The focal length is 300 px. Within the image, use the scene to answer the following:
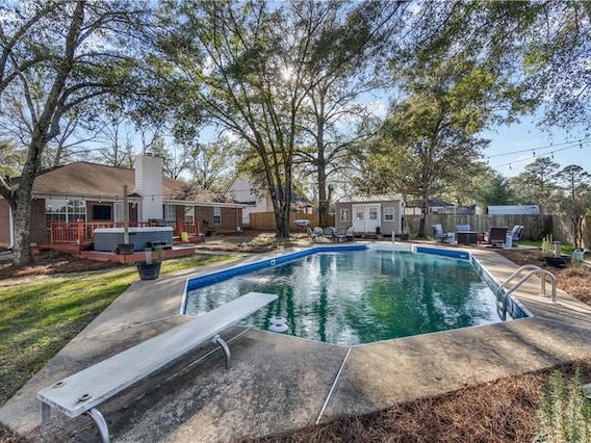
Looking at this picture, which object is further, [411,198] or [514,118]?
[411,198]

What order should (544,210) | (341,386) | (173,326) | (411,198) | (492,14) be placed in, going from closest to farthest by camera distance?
(341,386) → (173,326) → (492,14) → (411,198) → (544,210)

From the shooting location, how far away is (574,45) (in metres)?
6.03

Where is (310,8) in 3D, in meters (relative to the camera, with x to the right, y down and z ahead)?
(0.68, -9.78, 13.69)

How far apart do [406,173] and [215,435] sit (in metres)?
20.9

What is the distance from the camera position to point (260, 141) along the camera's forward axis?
55.7ft

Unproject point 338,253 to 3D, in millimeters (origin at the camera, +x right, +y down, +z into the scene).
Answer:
(2001, 1483, 13930)

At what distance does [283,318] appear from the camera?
18.6ft

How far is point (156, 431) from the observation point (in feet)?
6.88

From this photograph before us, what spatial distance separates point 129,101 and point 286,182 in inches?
387

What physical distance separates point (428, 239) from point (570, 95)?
11.8m

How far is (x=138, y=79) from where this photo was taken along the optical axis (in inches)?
368

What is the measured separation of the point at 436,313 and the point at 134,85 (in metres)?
10.5

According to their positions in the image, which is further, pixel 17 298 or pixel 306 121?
pixel 306 121

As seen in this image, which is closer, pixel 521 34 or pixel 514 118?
pixel 521 34

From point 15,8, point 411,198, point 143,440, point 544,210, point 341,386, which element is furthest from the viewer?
point 544,210

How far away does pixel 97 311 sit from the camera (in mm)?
4824

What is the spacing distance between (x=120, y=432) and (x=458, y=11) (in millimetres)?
7910

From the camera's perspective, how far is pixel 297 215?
2792cm

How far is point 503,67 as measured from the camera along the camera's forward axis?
270 inches

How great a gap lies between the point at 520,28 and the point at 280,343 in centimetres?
704

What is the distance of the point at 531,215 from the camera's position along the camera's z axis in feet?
57.3

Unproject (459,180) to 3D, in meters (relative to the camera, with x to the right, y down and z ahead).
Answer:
(11.10, -2.79, 20.48)
